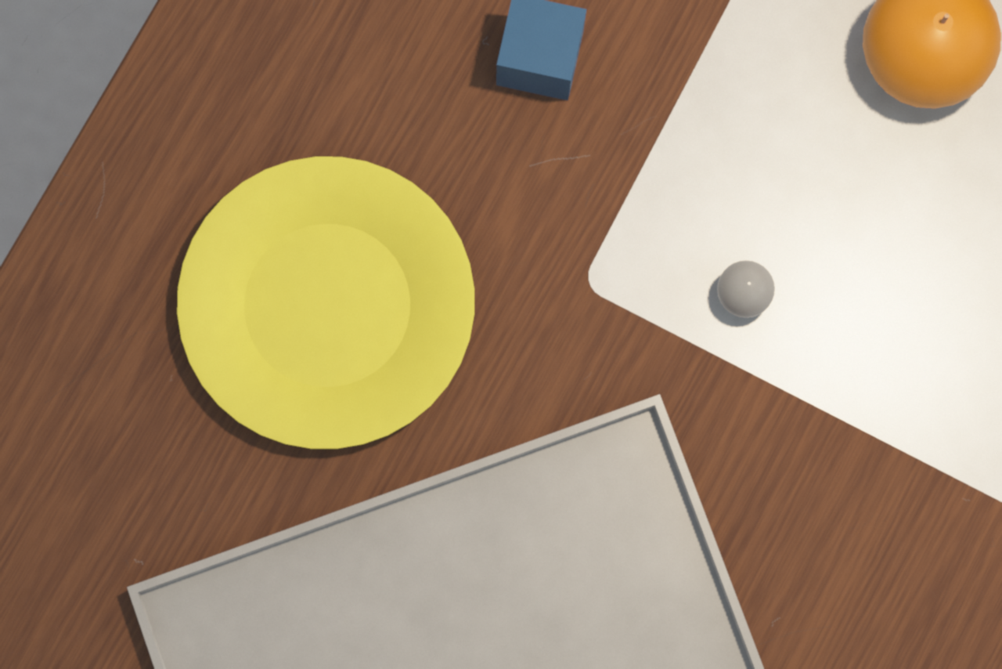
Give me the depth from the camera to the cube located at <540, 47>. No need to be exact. In this image, the depth of the cube located at <540, 47> is roughly 1.4 metres.
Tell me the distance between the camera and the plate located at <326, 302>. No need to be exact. The plate located at <326, 302> sits 1.4 metres from the camera.
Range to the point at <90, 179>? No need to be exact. The distance between the lens and the point at <90, 179> is 1.4 metres.
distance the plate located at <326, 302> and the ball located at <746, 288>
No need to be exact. distance from the plate located at <326, 302> to the ball located at <746, 288> is roughly 0.2 metres
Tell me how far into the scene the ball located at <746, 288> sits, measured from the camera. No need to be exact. The range from the camera to the ball located at <746, 288> is 1.4 metres.
